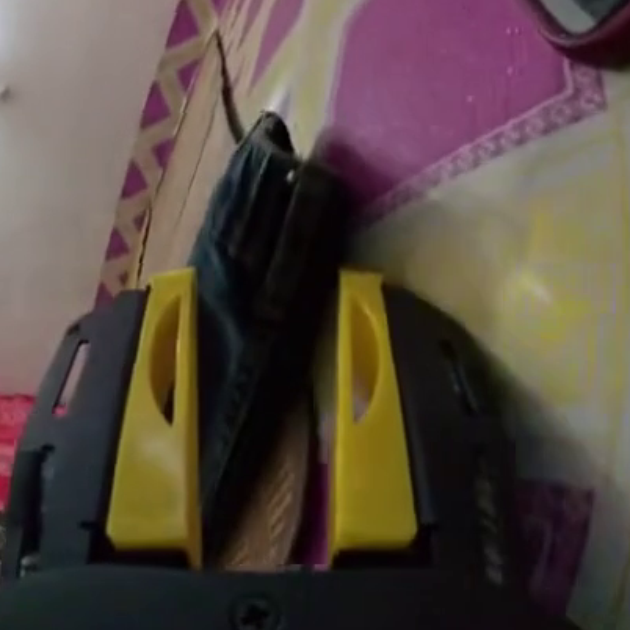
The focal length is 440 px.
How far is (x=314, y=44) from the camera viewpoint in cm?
36.6

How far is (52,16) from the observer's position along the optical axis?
5.459ft

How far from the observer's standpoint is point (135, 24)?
1827mm

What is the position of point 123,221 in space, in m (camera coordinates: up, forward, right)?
(0.565, 2.508, -1.186)

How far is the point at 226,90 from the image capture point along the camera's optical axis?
2.733 ft

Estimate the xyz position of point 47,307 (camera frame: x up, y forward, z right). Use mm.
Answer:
(20, 2805, -1918)

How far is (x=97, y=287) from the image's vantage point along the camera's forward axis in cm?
279.4

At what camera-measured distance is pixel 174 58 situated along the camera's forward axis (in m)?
1.973

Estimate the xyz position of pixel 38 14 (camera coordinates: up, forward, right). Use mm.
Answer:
(1525, 1633, -1403)

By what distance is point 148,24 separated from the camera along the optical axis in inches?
72.71

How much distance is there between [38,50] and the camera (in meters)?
1.753

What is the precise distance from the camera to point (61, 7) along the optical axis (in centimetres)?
164.9
